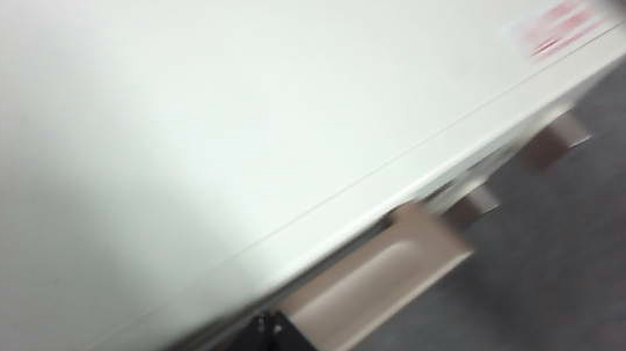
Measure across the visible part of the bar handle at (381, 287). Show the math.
True size: about 2.2 cm
Endpoints: (354, 252), (399, 310)
Apparent size = sqrt((399 - 354)^2 + (310 - 252)^2) = 73 px
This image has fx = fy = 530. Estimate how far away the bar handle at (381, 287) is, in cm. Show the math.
Distance from the camera = focal length * true size / apparent size = 530 * 2.2 / 73 = 16.0 cm
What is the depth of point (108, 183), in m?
0.15
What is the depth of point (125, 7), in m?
0.18
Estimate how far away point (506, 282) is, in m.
0.40
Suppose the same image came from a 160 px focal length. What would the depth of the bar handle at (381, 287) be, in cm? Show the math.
Distance from the camera = focal length * true size / apparent size = 160 * 2.2 / 73 = 4.8 cm
